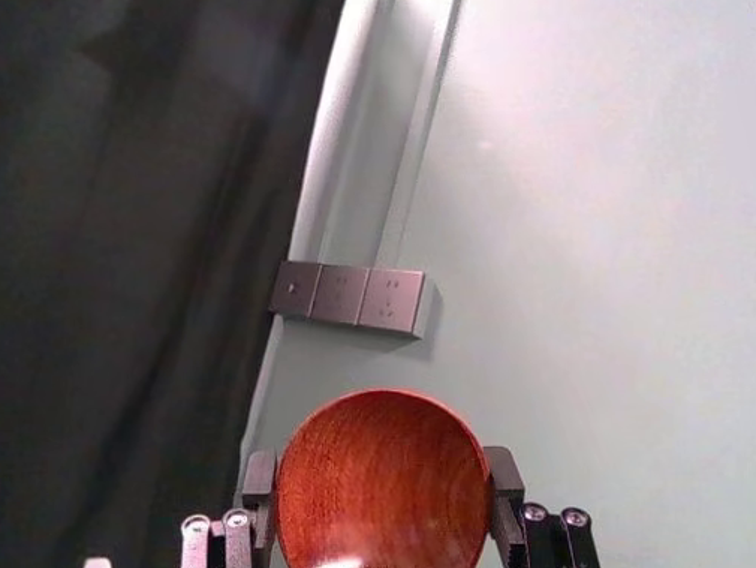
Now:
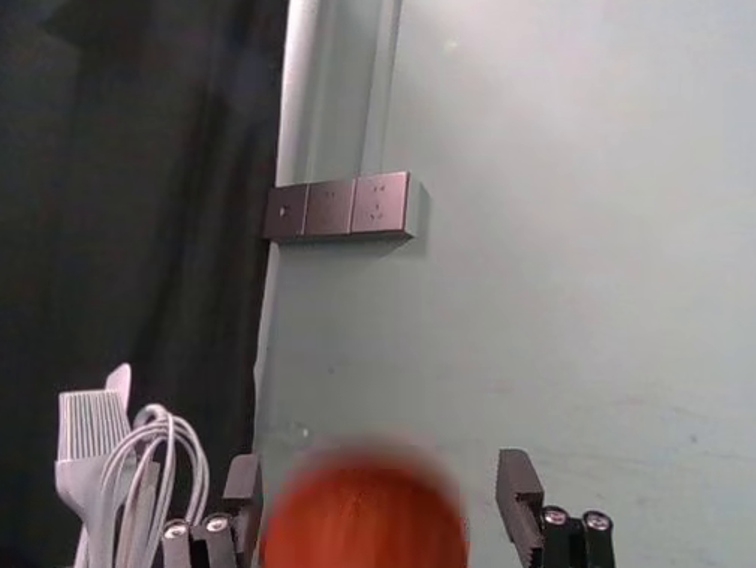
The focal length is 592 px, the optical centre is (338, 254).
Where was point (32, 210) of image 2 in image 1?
[39, 266]
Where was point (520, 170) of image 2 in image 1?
[538, 291]
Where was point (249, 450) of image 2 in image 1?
hidden
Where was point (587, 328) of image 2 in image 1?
[588, 473]
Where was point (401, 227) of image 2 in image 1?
[410, 329]
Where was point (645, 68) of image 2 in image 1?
[679, 212]
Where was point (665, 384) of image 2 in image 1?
[662, 551]
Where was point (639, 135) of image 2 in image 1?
[665, 281]
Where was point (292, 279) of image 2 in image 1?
[292, 356]
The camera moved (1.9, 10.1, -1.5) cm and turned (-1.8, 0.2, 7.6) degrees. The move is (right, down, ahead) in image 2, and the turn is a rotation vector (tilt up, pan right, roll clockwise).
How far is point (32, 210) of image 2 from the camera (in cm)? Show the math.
Match in image 1: (39, 266)
Lens distortion: small
Corrected for the turn = (39, 266) rotated by (1.8, -0.2, -7.6) degrees = (40, 287)
Disparity in y = 287 - 210 = 77 px
Pixels from centre = 287 - 254 = 33 px
Depth = (focal length * move down - pixels from centre * move ahead) / disparity = (592 * 10.1 - 33 * (-1.5)) / 77 = (5979.2 - (-49.5)) / 77 = 6028.7 / 77 = 78.3 cm
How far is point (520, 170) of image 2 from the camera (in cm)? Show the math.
Match in image 1: (538, 291)
Lens distortion: small
Corrected for the turn = (538, 291) rotated by (1.8, -0.2, -7.6) degrees = (537, 246)
Disparity in y = 246 - 170 = 76 px
Pixels from centre = 246 - 254 = -8 px
Depth = (focal length * move down - pixels from centre * move ahead) / disparity = (592 * 10.1 - (-8) * (-1.5)) / 76 = (5979.2 - 12) / 76 = 5967.2 / 76 = 78.5 cm
